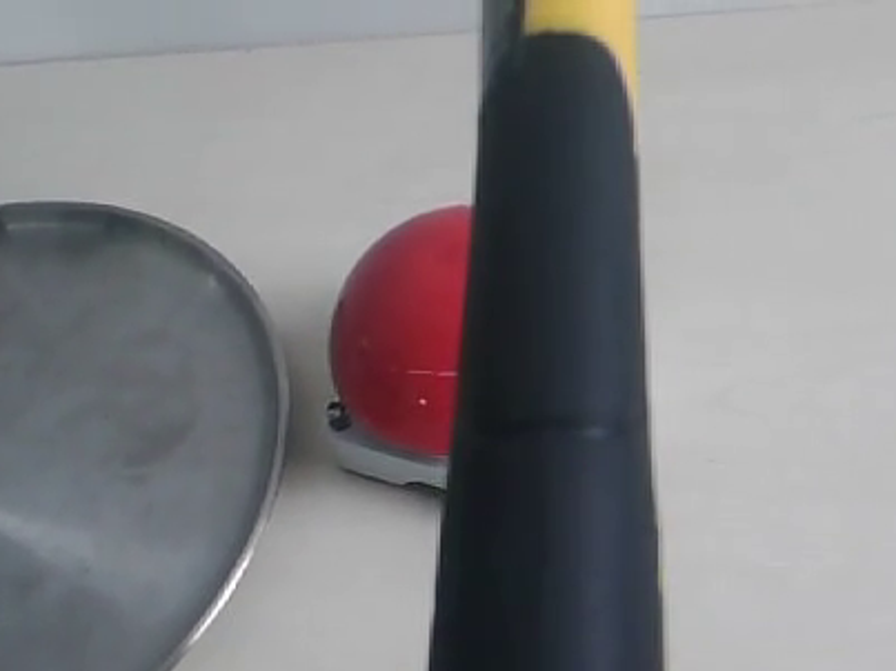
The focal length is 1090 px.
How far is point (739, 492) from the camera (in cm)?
35.4
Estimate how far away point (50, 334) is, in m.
0.436
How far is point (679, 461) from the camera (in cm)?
36.3
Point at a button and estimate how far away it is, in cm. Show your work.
Pixel: (394, 334)
Edge pixels: (383, 482), (405, 223)
Size in the image = √((405 - 383)² + (482 - 223)²) = 260 px
Real size ≈ 8.6 cm
Depth = focal length × real size / size in the image = 1090 × 8.6 / 260 = 36.1 cm
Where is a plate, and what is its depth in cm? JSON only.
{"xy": [30, 443], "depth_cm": 41.1}
